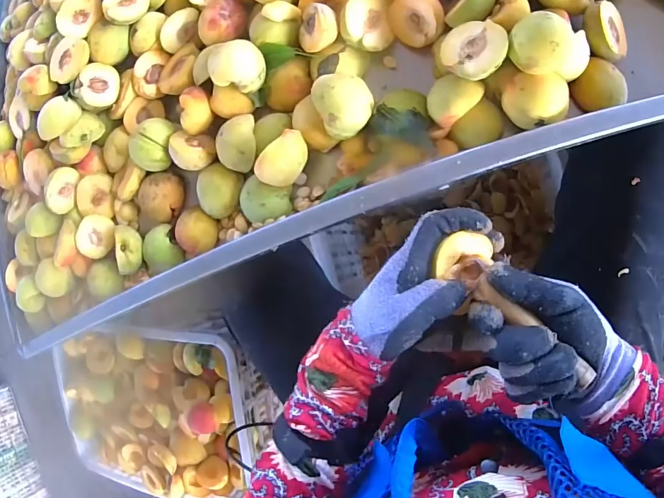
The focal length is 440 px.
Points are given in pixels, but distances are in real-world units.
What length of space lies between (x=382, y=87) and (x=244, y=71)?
0.459 ft

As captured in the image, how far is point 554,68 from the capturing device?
0.31 m

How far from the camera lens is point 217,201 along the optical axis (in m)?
0.46

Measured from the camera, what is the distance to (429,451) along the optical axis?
0.35 m

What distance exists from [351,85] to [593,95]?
0.23 meters

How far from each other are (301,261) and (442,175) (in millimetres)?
262

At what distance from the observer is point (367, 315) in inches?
12.38

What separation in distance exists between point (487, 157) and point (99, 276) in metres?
0.47

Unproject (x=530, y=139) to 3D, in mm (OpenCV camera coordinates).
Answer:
(163, -96, 331)

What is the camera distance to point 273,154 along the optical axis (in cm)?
39.8

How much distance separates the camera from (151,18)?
1.489 ft

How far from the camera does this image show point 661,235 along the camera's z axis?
352mm

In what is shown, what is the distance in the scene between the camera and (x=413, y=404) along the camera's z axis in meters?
0.44

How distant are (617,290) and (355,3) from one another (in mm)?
386

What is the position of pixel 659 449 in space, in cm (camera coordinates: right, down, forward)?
(24.7, 15.4, 23.7)

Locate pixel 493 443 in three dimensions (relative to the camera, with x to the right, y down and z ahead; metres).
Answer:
(0.140, 0.175, 0.343)

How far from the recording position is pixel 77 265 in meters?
0.52
